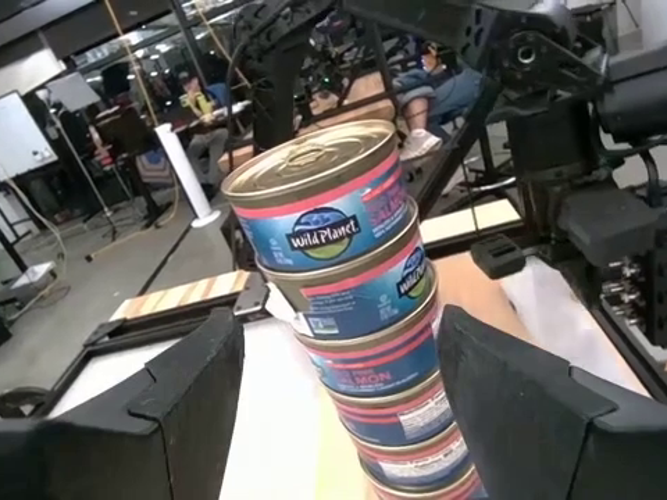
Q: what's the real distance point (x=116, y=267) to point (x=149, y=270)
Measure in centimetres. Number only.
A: 59.9
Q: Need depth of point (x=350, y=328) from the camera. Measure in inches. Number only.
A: 6.6
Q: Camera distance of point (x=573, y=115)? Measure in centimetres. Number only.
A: 35.3
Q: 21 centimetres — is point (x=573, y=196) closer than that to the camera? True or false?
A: False
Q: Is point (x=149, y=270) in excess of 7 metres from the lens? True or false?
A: False
